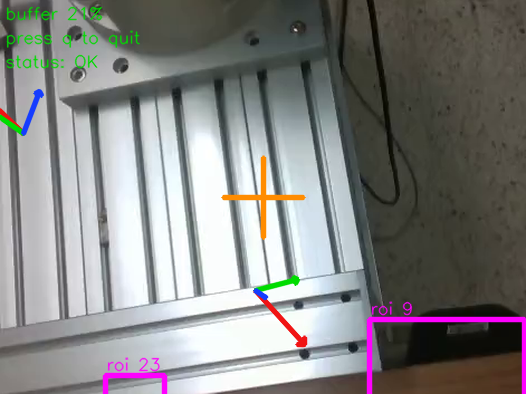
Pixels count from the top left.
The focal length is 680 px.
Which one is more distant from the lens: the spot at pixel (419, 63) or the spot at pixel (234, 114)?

The spot at pixel (419, 63).

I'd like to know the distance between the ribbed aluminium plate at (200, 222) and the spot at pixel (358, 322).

About 120 mm.

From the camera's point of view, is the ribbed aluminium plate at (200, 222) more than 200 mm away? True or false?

True.

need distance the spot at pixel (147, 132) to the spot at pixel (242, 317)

About 144 mm.

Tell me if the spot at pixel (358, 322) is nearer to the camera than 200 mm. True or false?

False.

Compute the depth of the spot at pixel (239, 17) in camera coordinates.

About 439 mm.

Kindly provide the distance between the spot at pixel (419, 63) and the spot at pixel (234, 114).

About 872 mm.

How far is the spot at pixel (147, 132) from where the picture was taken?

About 470 mm.

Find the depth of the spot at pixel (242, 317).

About 428 mm.

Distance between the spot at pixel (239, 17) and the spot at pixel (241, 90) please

About 48 mm.

